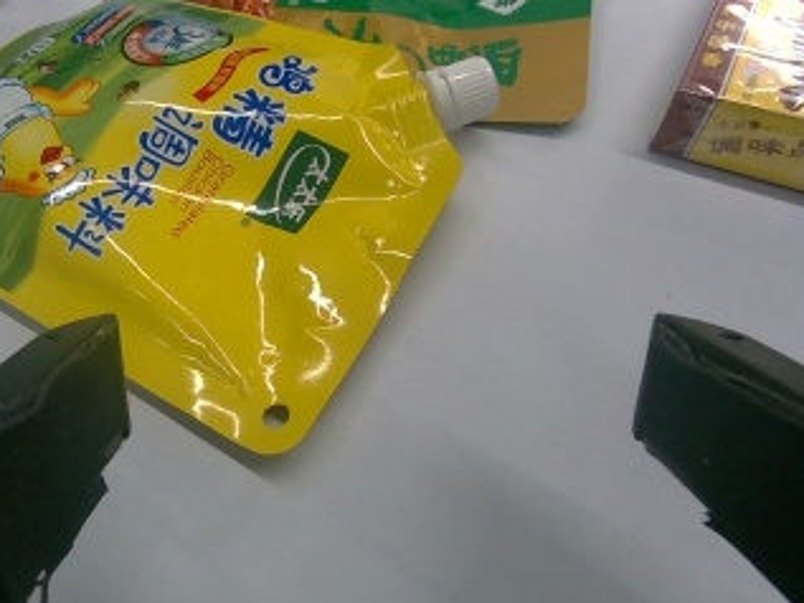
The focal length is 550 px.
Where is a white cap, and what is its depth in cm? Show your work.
Position in the image: (460, 82)
Edge pixels: (431, 103), (496, 79)
Span in pixels = sqrt((496 - 431)**2 + (103 - 79)**2) = 69 px
Physical span ~ 2.4 cm
Depth = focal length * physical span / span in pixels = 550 * 2.4 / 69 = 19.1 cm
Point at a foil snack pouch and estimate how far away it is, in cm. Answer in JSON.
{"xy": [181, 171], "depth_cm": 17.5}
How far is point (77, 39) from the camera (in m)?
0.216
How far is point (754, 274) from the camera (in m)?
0.157
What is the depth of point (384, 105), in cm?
17.9
